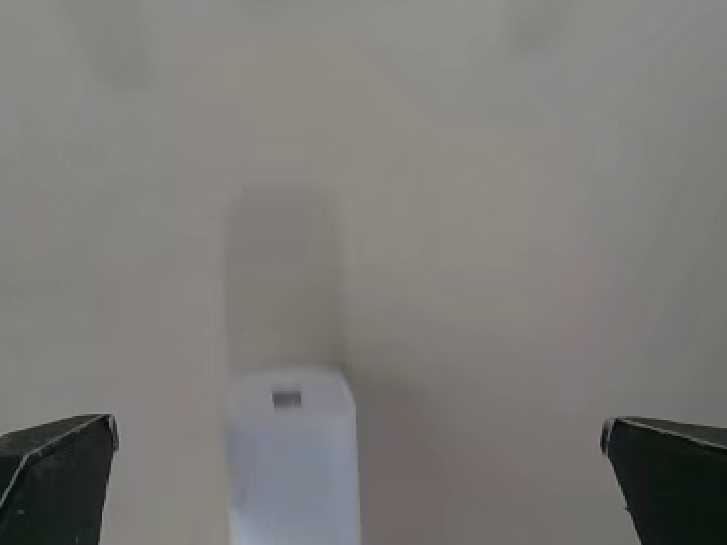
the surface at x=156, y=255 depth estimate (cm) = 16.6
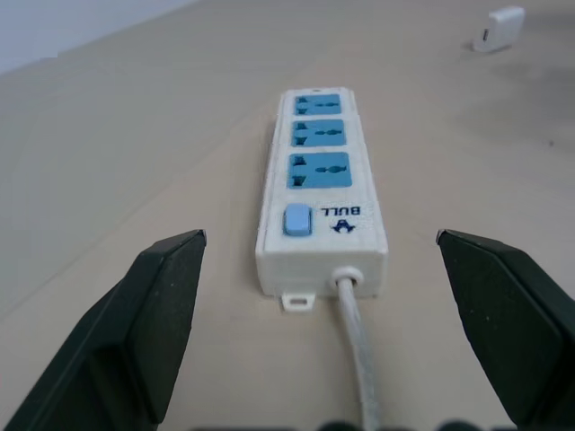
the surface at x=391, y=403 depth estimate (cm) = 13.1
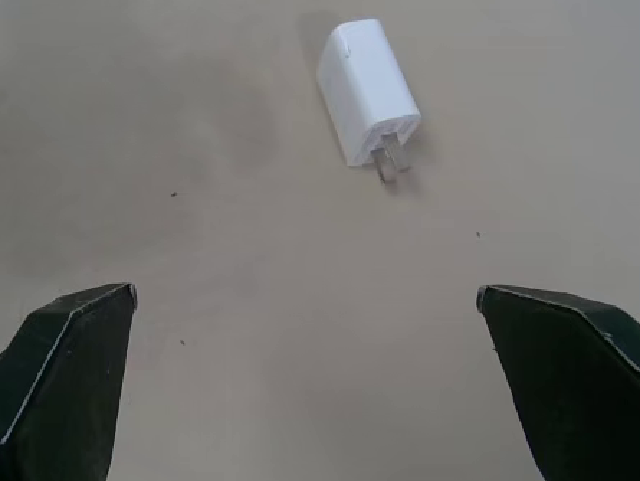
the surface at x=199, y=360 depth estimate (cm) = 19.8
